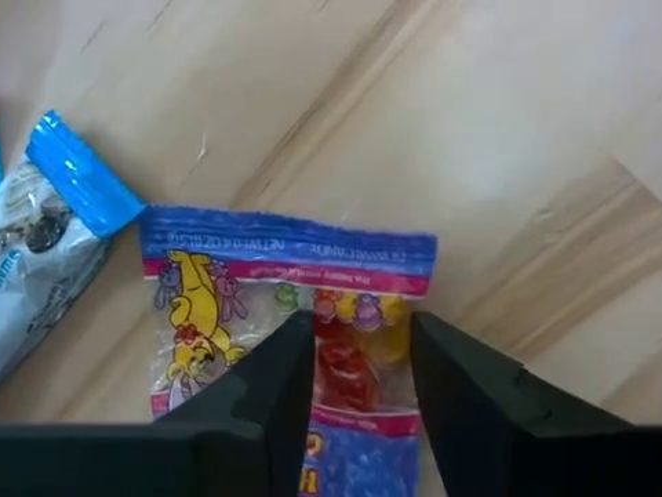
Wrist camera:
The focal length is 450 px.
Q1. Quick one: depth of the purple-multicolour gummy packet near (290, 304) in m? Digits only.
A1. 0.105

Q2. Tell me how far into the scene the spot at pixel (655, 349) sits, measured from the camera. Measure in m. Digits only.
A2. 0.107

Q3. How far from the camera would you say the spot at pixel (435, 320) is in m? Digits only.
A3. 0.100

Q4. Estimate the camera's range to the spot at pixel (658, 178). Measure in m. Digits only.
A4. 0.102

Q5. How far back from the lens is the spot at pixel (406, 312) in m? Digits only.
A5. 0.106

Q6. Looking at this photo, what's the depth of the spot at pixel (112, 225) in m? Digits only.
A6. 0.105

